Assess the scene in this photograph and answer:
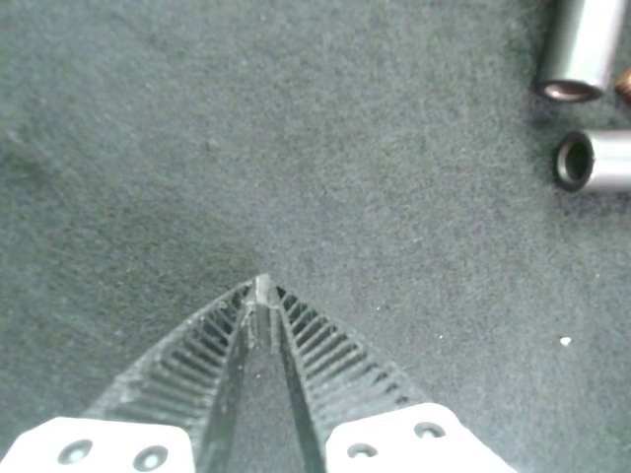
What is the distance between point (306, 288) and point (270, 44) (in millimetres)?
87

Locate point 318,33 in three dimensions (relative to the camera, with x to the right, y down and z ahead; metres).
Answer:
(0.001, -0.071, 0.158)

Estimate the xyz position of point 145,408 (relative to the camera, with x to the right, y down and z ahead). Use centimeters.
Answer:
(-3.3, 3.3, 8.6)

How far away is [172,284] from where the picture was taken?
0.510 ft

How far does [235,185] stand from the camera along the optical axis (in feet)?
0.516

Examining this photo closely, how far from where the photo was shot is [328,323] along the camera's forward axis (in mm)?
111

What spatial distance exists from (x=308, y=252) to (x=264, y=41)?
0.075 metres

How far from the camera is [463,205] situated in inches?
6.75

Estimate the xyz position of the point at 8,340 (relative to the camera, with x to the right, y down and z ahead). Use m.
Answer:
(-0.103, 0.035, 0.148)

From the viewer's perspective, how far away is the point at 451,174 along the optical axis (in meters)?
0.170

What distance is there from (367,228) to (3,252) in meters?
0.124

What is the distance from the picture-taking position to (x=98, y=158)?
15.1 centimetres

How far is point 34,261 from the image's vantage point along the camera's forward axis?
149 mm

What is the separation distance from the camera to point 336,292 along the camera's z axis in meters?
0.166

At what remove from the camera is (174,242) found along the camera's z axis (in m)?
0.155

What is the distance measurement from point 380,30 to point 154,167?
94mm

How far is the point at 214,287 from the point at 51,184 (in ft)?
0.209

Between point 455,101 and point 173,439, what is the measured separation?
0.481 ft
